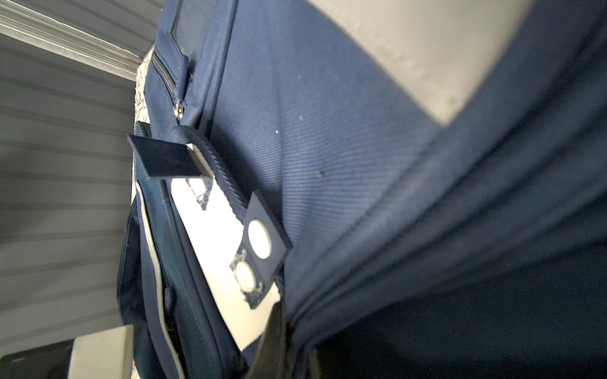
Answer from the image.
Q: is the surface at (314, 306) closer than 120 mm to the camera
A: Yes.
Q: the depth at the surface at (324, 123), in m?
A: 0.067 m.
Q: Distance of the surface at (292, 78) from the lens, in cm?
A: 7.8 cm.
